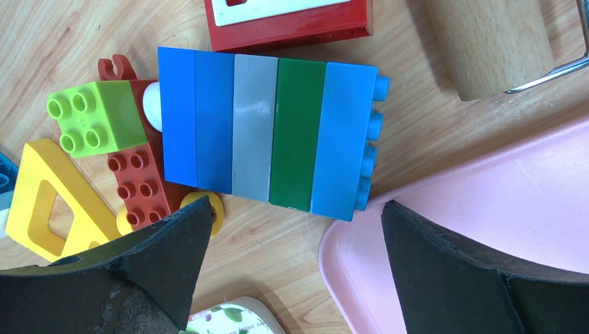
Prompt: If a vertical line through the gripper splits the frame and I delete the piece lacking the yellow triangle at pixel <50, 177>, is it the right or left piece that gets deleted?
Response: right

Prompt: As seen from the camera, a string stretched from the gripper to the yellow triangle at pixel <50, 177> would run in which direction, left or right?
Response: left

